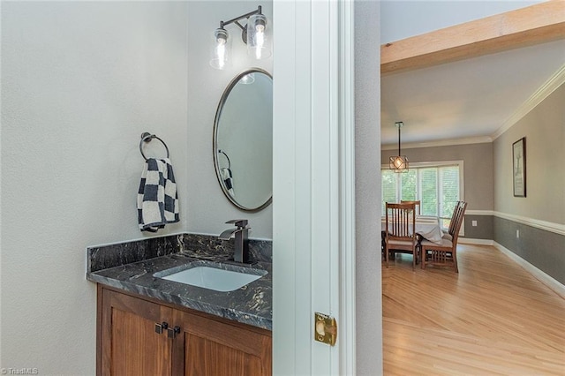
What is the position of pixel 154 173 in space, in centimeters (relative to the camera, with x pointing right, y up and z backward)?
(-67, 8, -145)

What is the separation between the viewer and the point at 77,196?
123 centimetres

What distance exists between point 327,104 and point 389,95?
344cm

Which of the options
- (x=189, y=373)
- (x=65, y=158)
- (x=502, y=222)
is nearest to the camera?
(x=189, y=373)

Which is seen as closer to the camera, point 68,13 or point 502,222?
point 68,13

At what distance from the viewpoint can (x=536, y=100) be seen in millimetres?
3604

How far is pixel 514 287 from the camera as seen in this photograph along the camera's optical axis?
333cm

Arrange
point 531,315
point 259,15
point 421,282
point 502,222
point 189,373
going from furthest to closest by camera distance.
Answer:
point 502,222
point 421,282
point 531,315
point 259,15
point 189,373

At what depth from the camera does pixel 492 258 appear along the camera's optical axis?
4770mm

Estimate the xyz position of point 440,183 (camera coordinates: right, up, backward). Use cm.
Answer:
(367, 11, -653)

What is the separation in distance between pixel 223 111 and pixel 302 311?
4.39 feet

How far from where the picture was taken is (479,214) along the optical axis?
19.8 feet

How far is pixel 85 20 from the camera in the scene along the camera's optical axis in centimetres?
126

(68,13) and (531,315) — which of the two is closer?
(68,13)

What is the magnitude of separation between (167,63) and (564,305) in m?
4.14

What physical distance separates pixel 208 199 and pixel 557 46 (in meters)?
3.25

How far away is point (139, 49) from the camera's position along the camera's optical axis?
1.49m

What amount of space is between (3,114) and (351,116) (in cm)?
125

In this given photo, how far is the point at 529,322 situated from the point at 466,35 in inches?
98.0

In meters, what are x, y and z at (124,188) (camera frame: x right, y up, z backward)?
(-0.81, 0.00, -1.43)

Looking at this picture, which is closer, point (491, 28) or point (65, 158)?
point (65, 158)

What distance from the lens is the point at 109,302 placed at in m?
1.22

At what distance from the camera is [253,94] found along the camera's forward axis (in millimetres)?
1581
